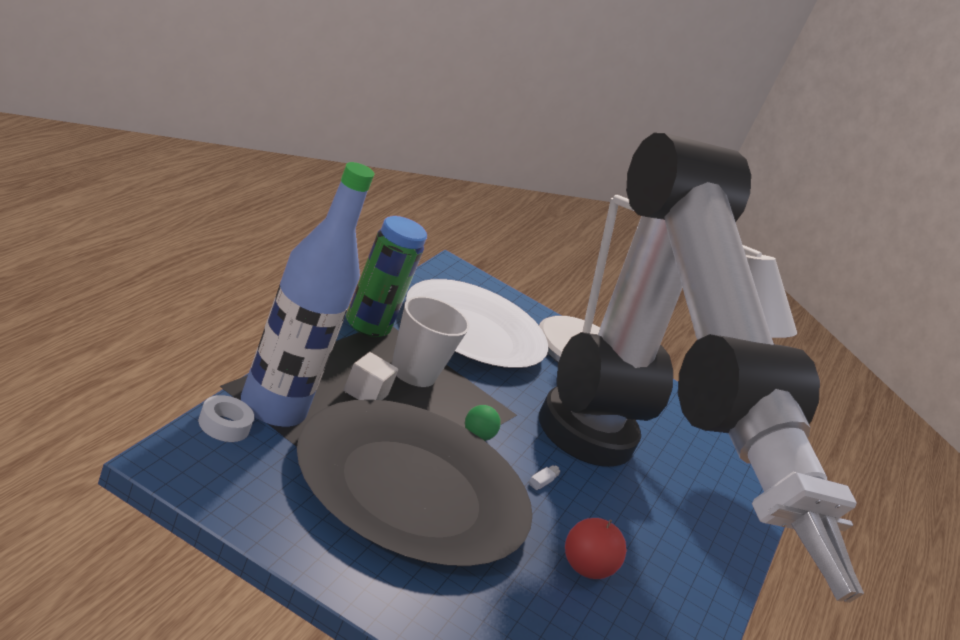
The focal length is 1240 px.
**Question:** Depth estimate for the ball at [483, 422], please. A rough figure will do.
**Answer:** 1.5 metres

**Question:** Depth estimate for the surface at [511, 424], please. A rough figure will do.
**Answer:** 1.5 metres

**Question:** Depth estimate for the surface at [490, 323], please. A rough figure will do.
**Answer:** 1.7 metres

**Question:** Depth estimate for the plate at [414, 482], please. A rough figure will do.
**Answer:** 1.4 metres

**Question:** Depth estimate for the block at [370, 378], please. A rough figure will do.
**Answer:** 1.4 metres

